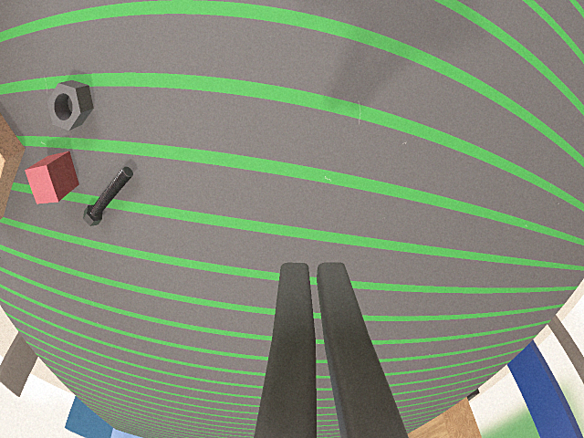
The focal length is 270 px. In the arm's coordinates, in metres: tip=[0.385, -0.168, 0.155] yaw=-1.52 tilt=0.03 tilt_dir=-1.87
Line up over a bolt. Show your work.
Bolt: at (96, 210)
Spot straight below the gripper: (296, 167)
Offset right in the image ≈ -0.163 m
Offset up in the image ≈ -0.025 m
Image right, in the arm's axes = (cos(yaw), sin(yaw)) = (cos(-1.52), sin(-1.52)) = (0.051, -0.999)
Image up, in the arm's axes = (-sin(yaw), cos(yaw)) = (0.999, 0.051)
Move = offset right * image right + offset up * image up = -0.163 * (0.051, -0.999) + (-0.025) * (0.999, 0.051) = (-0.033, 0.162) m
New position = tip + move = (0.385, -0.168) + (-0.033, 0.162) = (0.352, -0.006) m
Length of the move = sqrt((-0.033)^2 + 0.162^2) = 0.165 m
Already lined up (within 0.02 m)? 0.165 >= 0.02, so no
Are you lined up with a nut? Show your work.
Nut: at (62, 104)
Spot straight below the gripper: (296, 167)
Offset right in the image ≈ -0.177 m
Offset up in the image ≈ 0.065 m
Image right, in the arm's axes = (cos(yaw), sin(yaw)) = (cos(-1.52), sin(-1.52)) = (0.051, -0.999)
Image up, in the arm's axes = (-sin(yaw), cos(yaw)) = (0.999, 0.051)
Move = offset right * image right + offset up * image up = -0.177 * (0.051, -0.999) + 0.065 * (0.999, 0.051) = (0.056, 0.180) m
New position = tip + move = (0.385, -0.168) + (0.056, 0.180) = (0.441, 0.012) m
Length of the move = sqrt(0.056^2 + 0.180^2) = 0.189 m
Lined up (within 0.02 m)? 0.189 >= 0.02, so no
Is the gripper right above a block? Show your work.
Block: at (52, 178)
Spot straight below the gripper: (296, 167)
Offset right in the image ≈ -0.186 m
Offset up in the image ≈ 0.013 m (measured parallel to the ground, though from here the point appears below the landing spot)
Image right, in the arm's axes = (cos(yaw), sin(yaw)) = (cos(-1.52), sin(-1.52)) = (0.051, -0.999)
Image up, in the arm's axes = (-sin(yaw), cos(yaw)) = (0.999, 0.051)
Move = offset right * image right + offset up * image up = -0.186 * (0.051, -0.999) + 0.013 * (0.999, 0.051) = (0.004, 0.186) m
New position = tip + move = (0.385, -0.168) + (0.004, 0.186) = (0.389, 0.018) m
Length of the move = sqrt(0.004^2 + 0.186^2) = 0.186 m
Lined up (within 0.02 m)? 0.186 >= 0.02, so no
